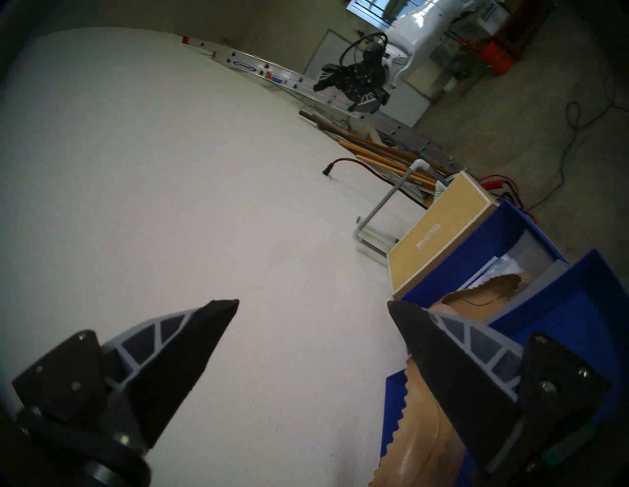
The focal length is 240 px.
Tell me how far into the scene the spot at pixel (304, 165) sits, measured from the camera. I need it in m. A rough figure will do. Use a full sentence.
From the lens, the spot at pixel (304, 165) is about 1.02 metres away.

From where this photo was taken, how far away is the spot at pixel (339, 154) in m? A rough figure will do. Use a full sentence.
Relative to the camera, the spot at pixel (339, 154) sits at a depth of 1.50 metres.

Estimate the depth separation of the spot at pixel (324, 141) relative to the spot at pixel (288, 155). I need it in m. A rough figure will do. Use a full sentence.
In this image, the spot at pixel (324, 141) is behind the spot at pixel (288, 155) by roughly 0.56 metres.

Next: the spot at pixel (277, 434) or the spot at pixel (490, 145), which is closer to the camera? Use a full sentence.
Comparing the spot at pixel (277, 434) and the spot at pixel (490, 145), the smaller distance from the camera belongs to the spot at pixel (277, 434).

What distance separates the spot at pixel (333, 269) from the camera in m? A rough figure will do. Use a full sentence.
The distance from the camera to the spot at pixel (333, 269) is 0.60 metres.

